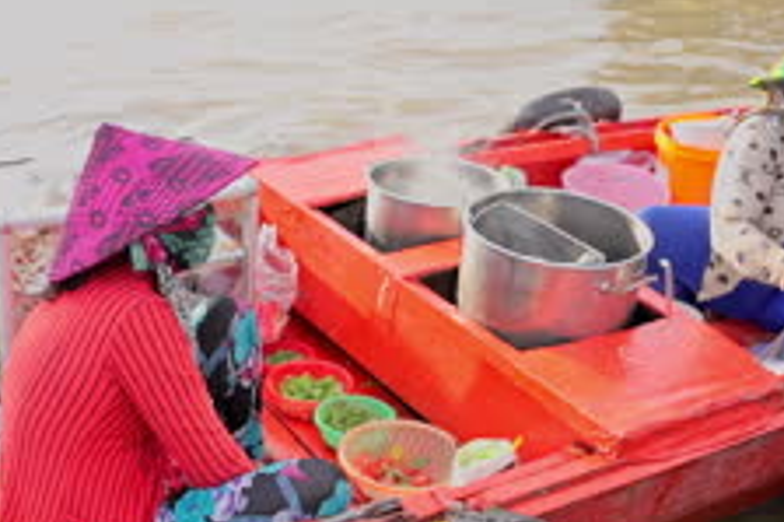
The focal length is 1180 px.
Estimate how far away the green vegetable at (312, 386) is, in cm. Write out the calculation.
Edge pixels: (280, 386), (344, 389)
Actual size: about 22.9 cm
Size in pixels = sqrt((344 - 280)^2 + (389 - 386)^2) = 64 px
Depth = focal length * actual size / size in pixels = 1180 * 22.9 / 64 = 422.2 cm
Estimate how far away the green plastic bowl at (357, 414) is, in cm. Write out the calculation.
Edge pixels: (321, 440), (390, 404)
Actual size: about 26.8 cm
Size in pixels = sqrt((390 - 321)^2 + (440 - 404)^2) = 78 px
Depth = focal length * actual size / size in pixels = 1180 * 26.8 / 78 = 405.4 cm
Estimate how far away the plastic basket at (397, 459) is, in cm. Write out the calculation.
Edge pixels: (336, 457), (457, 448)
Actual size: about 39.3 cm
Size in pixels = sqrt((457 - 336)^2 + (457 - 448)^2) = 121 px
Depth = focal length * actual size / size in pixels = 1180 * 39.3 / 121 = 383.3 cm
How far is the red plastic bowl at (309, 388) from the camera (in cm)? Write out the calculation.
Edge pixels: (264, 389), (354, 389)
Actual size: about 32.7 cm
Size in pixels = 354 - 264 = 90 px
Depth = focal length * actual size / size in pixels = 1180 * 32.7 / 90 = 428.7 cm
